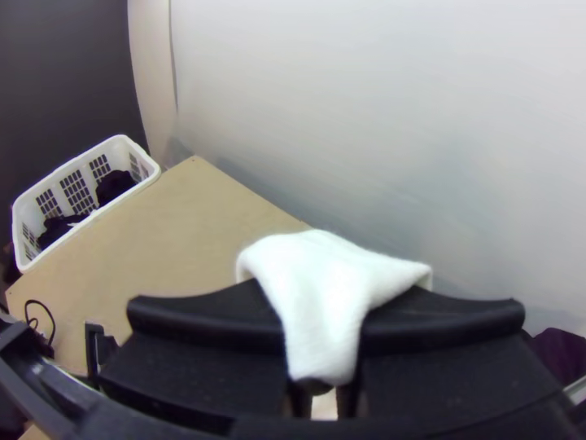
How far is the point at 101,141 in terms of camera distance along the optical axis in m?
1.34

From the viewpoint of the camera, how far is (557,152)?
304 millimetres

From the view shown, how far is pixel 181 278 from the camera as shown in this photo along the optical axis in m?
0.54

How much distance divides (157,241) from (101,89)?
3.971 feet

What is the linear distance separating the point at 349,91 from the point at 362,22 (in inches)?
5.97

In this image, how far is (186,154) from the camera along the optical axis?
1208 mm

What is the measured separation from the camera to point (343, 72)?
0.51 meters

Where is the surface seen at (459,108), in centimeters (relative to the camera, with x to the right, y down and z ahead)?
(28.9, -19.0, 39.8)

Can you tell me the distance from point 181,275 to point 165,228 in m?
0.14

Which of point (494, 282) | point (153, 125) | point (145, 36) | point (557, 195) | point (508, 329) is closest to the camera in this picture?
point (508, 329)

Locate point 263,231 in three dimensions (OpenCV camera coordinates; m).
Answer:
(-0.067, 0.027, 0.634)

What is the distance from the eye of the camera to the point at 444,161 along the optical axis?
1.560 feet

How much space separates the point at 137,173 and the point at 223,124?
14.85 inches

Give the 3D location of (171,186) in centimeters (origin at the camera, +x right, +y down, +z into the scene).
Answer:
(-34.1, -8.5, 72.3)

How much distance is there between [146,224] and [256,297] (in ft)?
2.19

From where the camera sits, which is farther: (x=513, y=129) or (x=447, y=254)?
(x=447, y=254)

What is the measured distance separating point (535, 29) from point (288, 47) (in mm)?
522

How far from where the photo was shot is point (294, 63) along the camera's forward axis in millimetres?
574

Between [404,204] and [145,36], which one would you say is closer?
[404,204]

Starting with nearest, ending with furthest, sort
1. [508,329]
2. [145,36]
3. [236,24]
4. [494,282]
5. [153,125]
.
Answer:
[508,329]
[494,282]
[236,24]
[145,36]
[153,125]

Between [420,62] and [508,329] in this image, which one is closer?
[508,329]

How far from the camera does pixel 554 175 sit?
32.7cm

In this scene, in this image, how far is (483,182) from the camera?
0.44 metres
